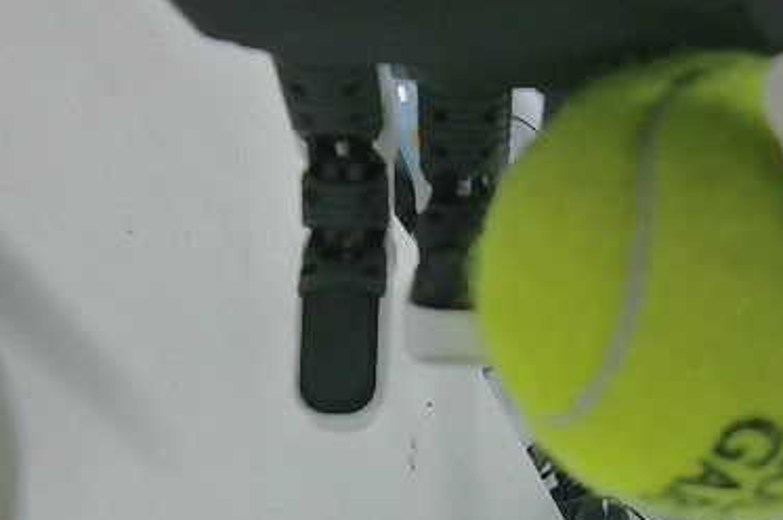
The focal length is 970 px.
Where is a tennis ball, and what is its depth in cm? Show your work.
Location: (681, 340)
Opposite edges: (573, 98), (772, 514)
Span in pixels = √((772 - 573)² + (514 - 98)²) = 461 px
Actual span ≈ 5.6 cm
Depth = focal length · actual span / span in pixels = 970 · 5.6 / 461 = 11.8 cm
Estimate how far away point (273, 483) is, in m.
0.484
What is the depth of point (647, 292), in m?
0.111
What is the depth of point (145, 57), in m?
0.438
